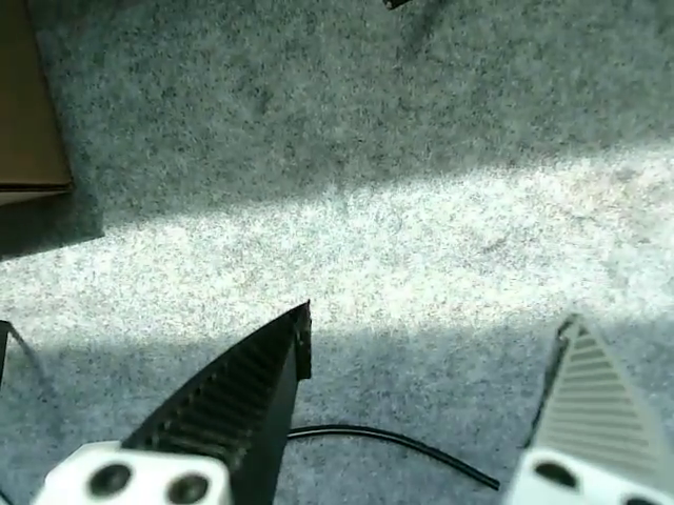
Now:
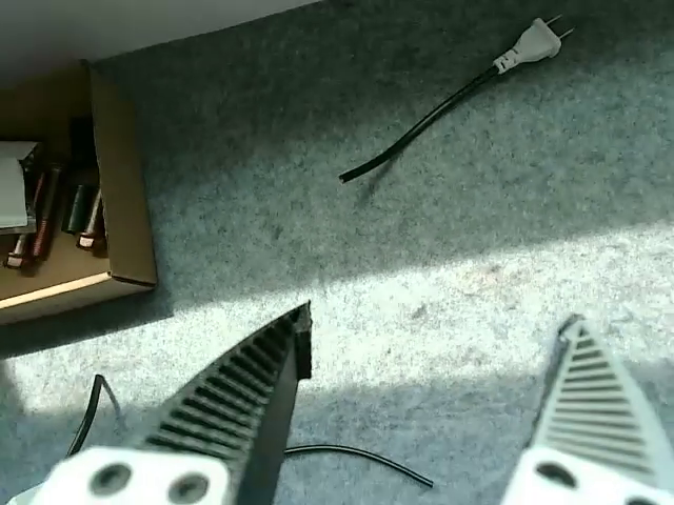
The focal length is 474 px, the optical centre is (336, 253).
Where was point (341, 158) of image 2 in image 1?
out of view
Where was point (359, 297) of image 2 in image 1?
[400, 215]
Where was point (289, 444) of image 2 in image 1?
[293, 423]
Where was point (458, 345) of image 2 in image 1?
[551, 294]
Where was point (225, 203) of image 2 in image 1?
[172, 44]
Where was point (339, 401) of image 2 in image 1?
[365, 368]
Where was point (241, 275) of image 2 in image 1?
[207, 173]
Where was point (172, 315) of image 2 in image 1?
[101, 234]
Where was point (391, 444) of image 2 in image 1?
[438, 427]
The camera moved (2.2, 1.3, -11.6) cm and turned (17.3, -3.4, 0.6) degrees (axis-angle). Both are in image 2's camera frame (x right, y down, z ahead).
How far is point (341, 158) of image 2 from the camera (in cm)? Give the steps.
In image 1: out of view, so can't triangulate
Estimated depth ≈ 31.4 cm
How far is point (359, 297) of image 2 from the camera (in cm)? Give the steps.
In image 1: (400, 215)
Lens distortion: small
Corrected for the turn = (400, 215) rotated by (-17.3, 3.4, -0.6) degrees = (431, 359)
Disparity in x = 431 − 359 = 72 px
Pixels from centre = 431 − 336 = 95 px
Depth = (focal length × move right − pixels from centre × move ahead) / disparity = (474 × 2.2 − 95 × (-11.6)) / 72 = (1042.8 − (-1102)) / 72 = 2144.8 / 72 = 29.8 cm
